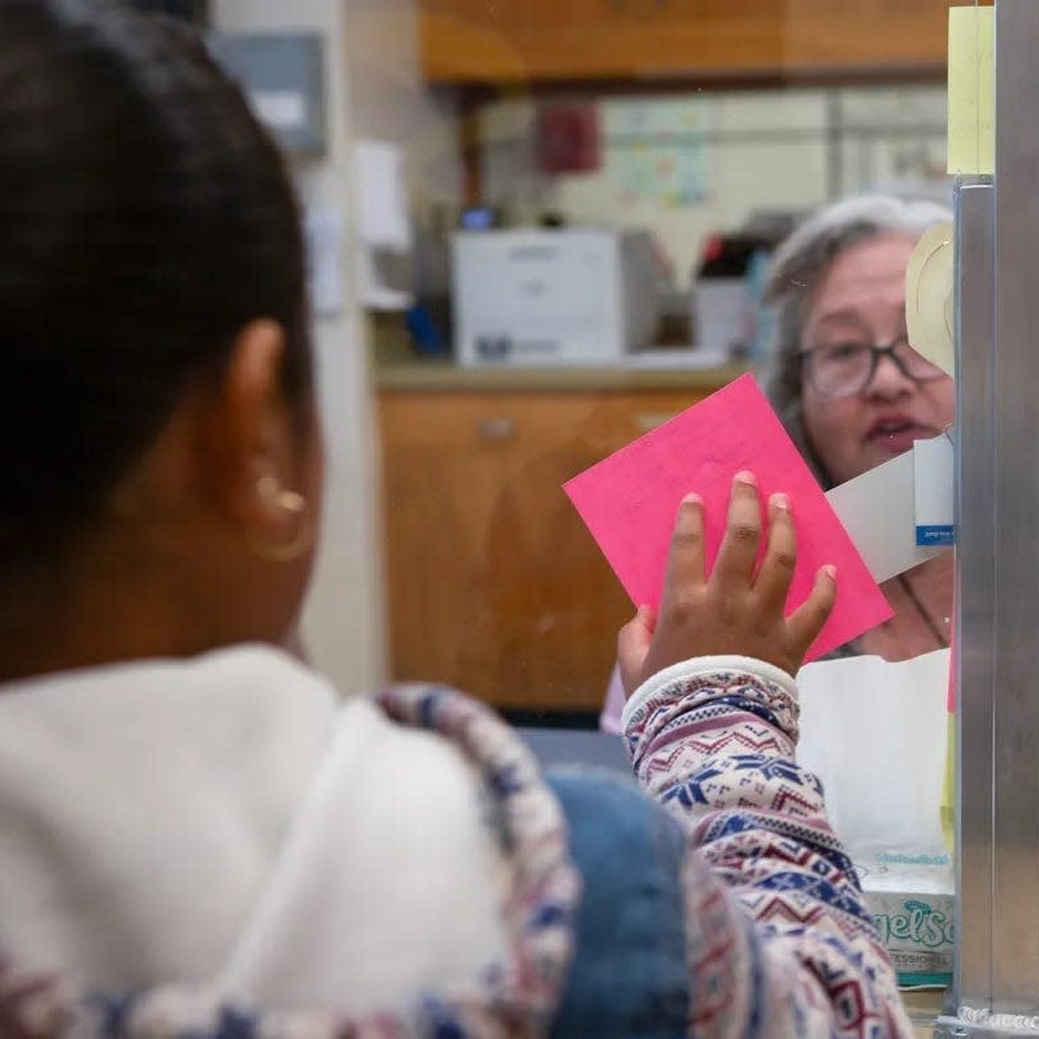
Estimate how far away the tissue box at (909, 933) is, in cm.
78.4
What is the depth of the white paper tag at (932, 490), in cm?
75.0
